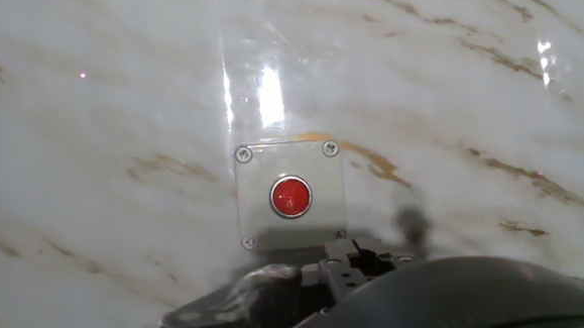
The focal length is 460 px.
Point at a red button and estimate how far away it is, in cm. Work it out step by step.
Location: (292, 192)
Endpoints: (291, 177), (291, 217)
Size in the image = 217 - 177 = 40 px
Actual size ~ 2.7 cm
Distance = focal length * actual size / size in the image = 460 * 2.7 / 40 = 31.1 cm
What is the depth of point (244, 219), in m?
0.307
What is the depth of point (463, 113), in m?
0.400
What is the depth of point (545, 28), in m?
0.404
